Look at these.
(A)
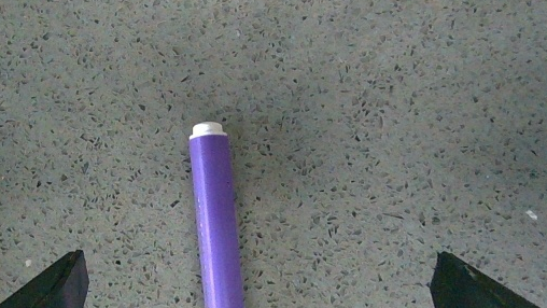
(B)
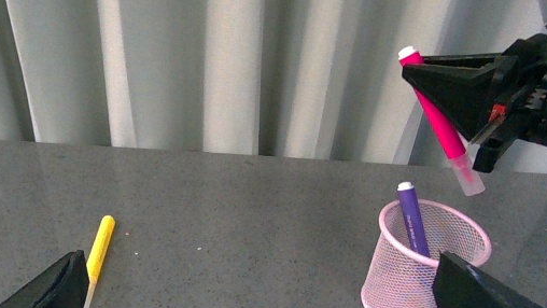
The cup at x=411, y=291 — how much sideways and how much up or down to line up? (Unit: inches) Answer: 6.0 in right, 7.5 in down
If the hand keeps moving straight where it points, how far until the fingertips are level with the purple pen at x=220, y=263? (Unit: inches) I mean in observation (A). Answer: 1.8 in
